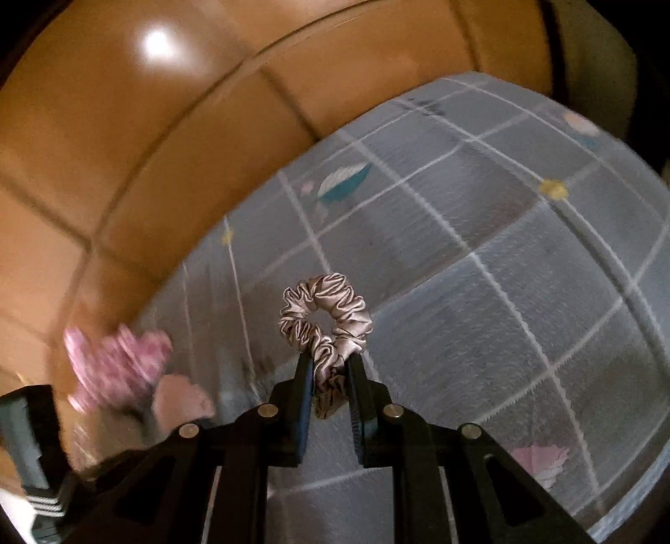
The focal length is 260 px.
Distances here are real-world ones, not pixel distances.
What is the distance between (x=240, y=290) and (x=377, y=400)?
0.226m

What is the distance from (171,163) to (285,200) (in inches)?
7.29

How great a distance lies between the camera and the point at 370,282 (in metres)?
0.200

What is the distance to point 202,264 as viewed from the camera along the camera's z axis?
346 mm

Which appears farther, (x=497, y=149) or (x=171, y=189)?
(x=171, y=189)

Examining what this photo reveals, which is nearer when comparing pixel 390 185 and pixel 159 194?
pixel 390 185

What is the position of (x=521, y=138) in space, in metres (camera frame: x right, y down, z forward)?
(0.200, -0.159, 0.174)

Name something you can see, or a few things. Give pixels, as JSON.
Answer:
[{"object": "beige satin scrunchie", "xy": [325, 318]}]

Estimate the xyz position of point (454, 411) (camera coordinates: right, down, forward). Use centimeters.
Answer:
(7.7, 7.3, 13.3)

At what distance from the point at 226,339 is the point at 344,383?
0.189 meters

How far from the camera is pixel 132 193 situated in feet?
0.925

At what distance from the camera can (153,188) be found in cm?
29.6

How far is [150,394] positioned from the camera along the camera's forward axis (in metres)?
0.285

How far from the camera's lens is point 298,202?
0.946 ft

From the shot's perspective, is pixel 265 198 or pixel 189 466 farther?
pixel 265 198

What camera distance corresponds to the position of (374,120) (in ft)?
0.961

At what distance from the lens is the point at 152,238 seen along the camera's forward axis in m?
0.350

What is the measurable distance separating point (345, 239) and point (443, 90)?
0.952ft
